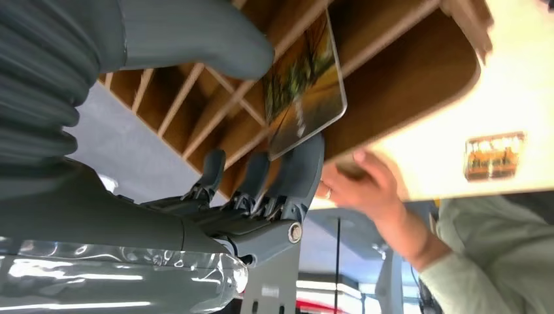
3D distance between the surface at <377, 159> and the surface at <345, 180>	56 millimetres
sensor-to-surface at <377, 159> distance	406 millimetres
the surface at <345, 180> observed depth	403 millimetres
